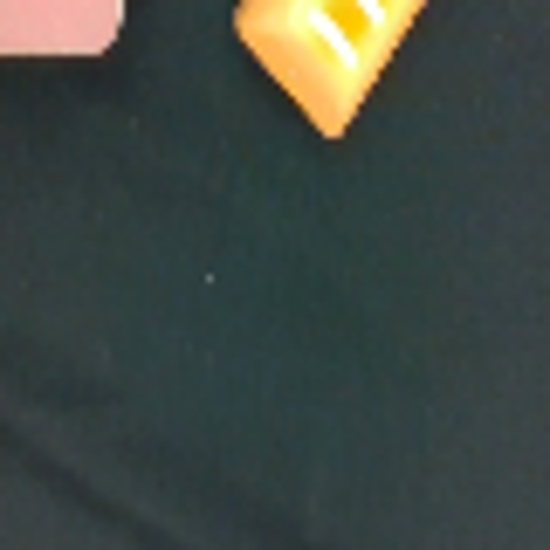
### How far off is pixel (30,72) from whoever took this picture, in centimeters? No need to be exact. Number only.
31

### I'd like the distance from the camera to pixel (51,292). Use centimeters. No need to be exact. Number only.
34

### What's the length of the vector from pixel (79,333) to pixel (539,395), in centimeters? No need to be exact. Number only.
20

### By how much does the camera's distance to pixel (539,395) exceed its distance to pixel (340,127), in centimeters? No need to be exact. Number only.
6

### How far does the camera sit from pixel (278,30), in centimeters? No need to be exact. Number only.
28

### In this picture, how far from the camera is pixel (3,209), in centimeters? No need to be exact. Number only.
33

